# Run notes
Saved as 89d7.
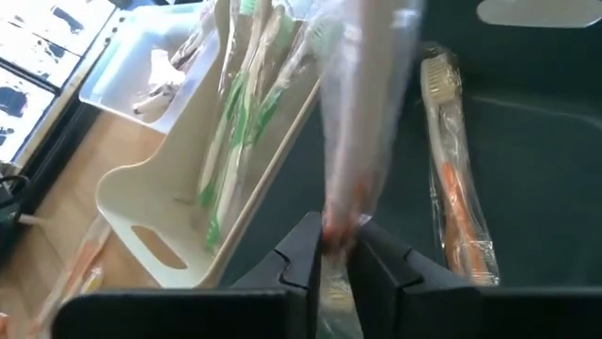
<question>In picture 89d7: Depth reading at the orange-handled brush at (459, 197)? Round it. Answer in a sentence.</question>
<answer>The camera is 15 centimeters from the orange-handled brush at (459, 197).</answer>
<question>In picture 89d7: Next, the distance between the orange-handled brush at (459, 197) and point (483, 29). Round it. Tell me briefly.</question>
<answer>8 centimeters or so.</answer>
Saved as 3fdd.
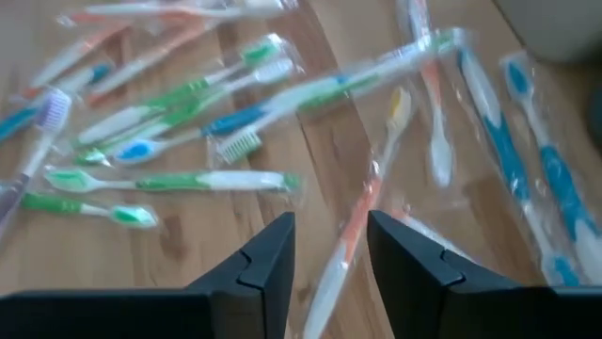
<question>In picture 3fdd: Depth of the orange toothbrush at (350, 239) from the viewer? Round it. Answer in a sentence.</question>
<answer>It's about 20 centimeters away.</answer>
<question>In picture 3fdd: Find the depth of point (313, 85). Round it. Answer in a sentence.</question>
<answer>I'd say 23 centimeters.</answer>
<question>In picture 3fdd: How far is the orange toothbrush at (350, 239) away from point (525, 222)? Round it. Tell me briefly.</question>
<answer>Somewhere around 11 centimeters.</answer>
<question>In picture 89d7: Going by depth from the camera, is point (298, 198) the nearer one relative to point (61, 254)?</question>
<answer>Yes</answer>
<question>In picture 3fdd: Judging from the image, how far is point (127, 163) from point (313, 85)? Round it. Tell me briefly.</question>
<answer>About 15 centimeters apart.</answer>
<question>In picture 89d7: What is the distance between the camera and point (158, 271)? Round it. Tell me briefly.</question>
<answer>16 centimeters or so.</answer>
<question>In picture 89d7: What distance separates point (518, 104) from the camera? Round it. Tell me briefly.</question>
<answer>About 17 centimeters.</answer>
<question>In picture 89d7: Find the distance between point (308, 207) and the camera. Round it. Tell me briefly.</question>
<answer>About 17 centimeters from the camera.</answer>
